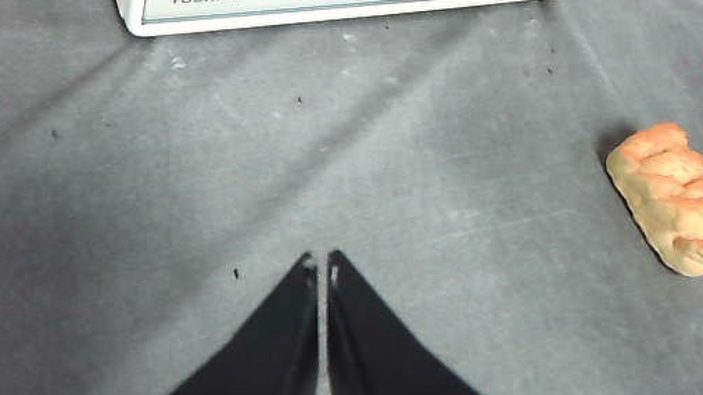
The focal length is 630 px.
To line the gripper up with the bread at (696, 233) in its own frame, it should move 24.3 cm to the right and 14.3 cm down.
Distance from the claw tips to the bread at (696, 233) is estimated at 37.4 cm.
